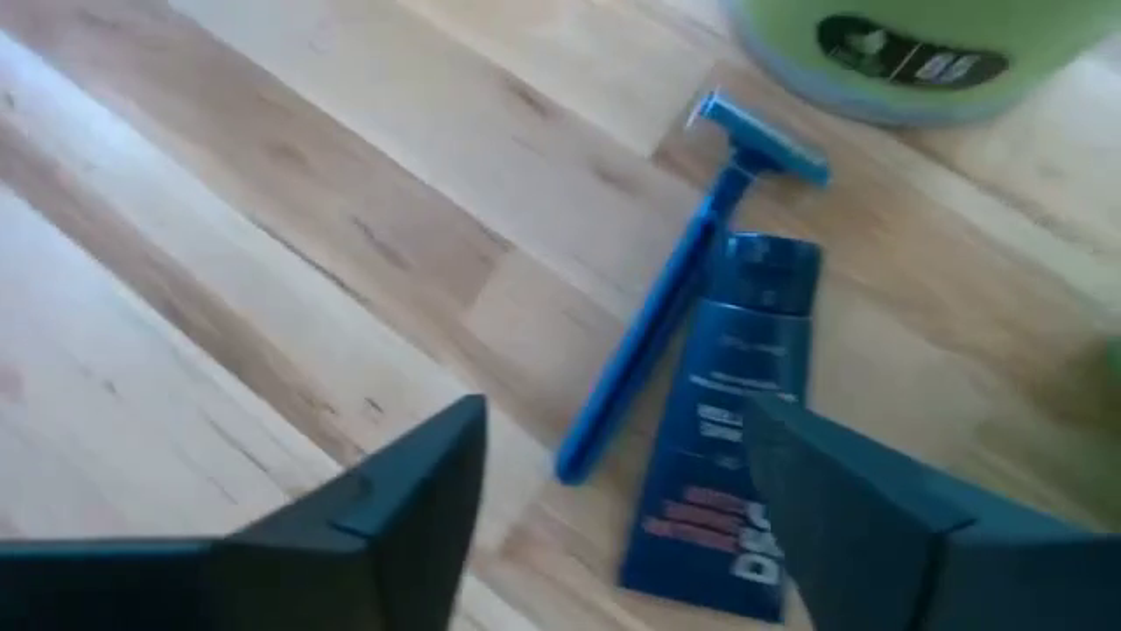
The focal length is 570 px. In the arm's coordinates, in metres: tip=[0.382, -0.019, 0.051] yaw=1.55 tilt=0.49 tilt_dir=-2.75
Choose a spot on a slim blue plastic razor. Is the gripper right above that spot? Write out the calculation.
Slim blue plastic razor: at (675, 307)
Spot straight below the gripper: (648, 395)
Offset right in the image ~ 0.007 m
Offset up in the image ~ 0.025 m
Image right, in the arm's axes = (cos(yaw), sin(yaw)) = (cos(1.55), sin(1.55)) = (0.021, 1.000)
Image up, in the arm's axes = (-sin(yaw), cos(yaw)) = (-1.000, 0.021)
Move = offset right * image right + offset up * image up = 0.007 * (0.021, 1.000) + 0.025 * (-1.000, 0.021) = (-0.025, 0.008) m
Goal = tip + move = (0.382, -0.019) + (-0.025, 0.008) = (0.357, -0.011) m
Distance to move = sqrt((-0.025)**2 + 0.008**2) = 0.026 m
Lined up (within 0.02 m)? 0.026 >= 0.02, so no
